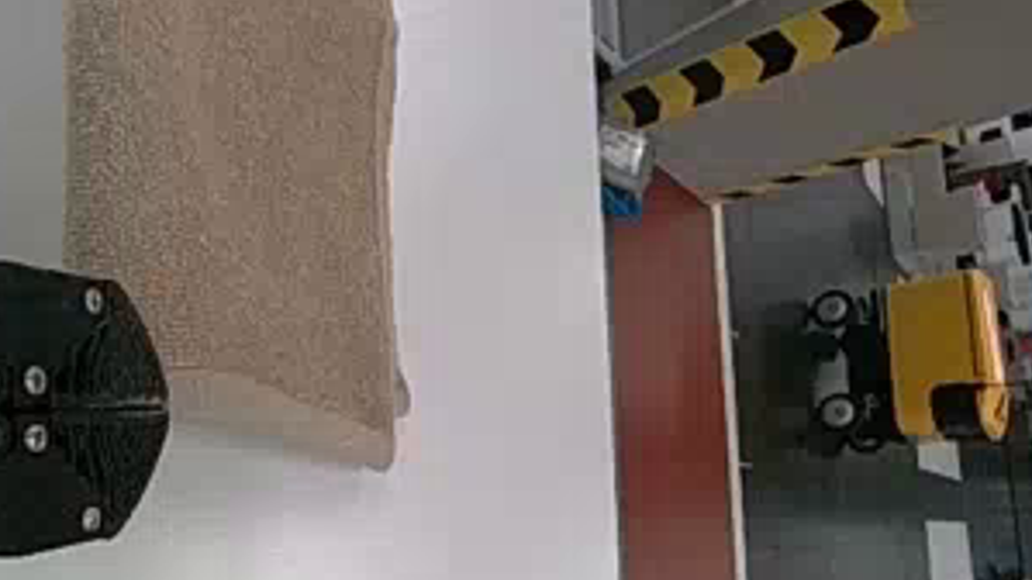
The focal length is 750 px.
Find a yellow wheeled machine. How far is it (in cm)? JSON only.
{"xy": [909, 346], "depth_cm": 343.1}
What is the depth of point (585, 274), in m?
0.485
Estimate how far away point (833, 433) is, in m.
3.627
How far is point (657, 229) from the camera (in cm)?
257.5
